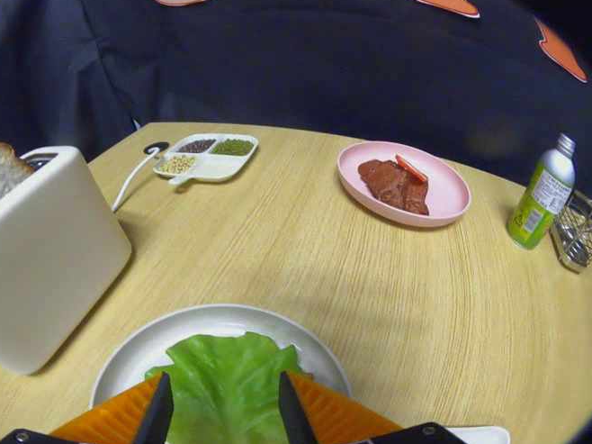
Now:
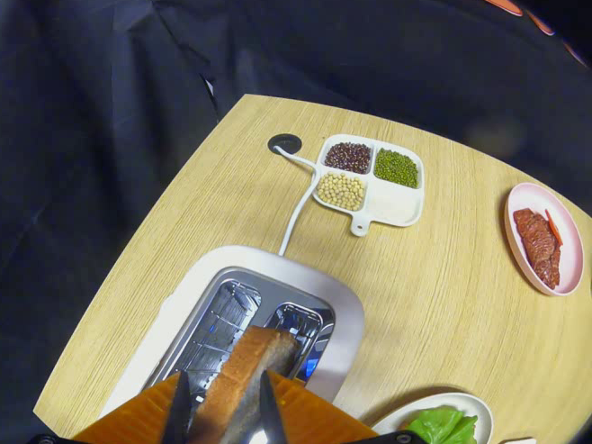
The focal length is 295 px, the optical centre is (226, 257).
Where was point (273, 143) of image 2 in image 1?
[149, 148]
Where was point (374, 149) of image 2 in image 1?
[221, 139]
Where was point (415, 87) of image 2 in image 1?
[285, 99]
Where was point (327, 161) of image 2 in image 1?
[177, 150]
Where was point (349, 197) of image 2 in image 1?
[182, 168]
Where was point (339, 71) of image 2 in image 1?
[228, 99]
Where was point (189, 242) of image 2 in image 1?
hidden
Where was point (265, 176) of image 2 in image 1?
[131, 168]
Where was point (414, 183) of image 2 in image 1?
[243, 153]
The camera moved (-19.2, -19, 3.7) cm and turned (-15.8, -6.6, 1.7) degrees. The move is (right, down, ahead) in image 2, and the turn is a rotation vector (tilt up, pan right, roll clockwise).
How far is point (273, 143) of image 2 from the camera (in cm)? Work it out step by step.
In image 1: (149, 148)
Lens distortion: too large to triangulate
Depth ≈ 45.9 cm
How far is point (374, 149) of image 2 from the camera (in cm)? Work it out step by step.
In image 1: (221, 139)
Lens distortion: too large to triangulate
Depth ≈ 38.0 cm
